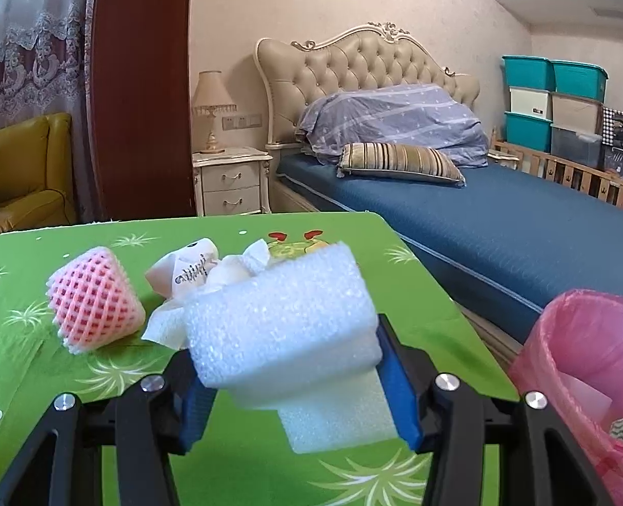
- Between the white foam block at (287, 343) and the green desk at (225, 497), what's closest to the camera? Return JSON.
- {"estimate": "white foam block"}
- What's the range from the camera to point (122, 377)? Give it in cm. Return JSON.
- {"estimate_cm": 19.1}
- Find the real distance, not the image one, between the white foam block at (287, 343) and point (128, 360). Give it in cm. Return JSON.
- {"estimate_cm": 19.8}
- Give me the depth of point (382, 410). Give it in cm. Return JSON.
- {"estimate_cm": 11.8}
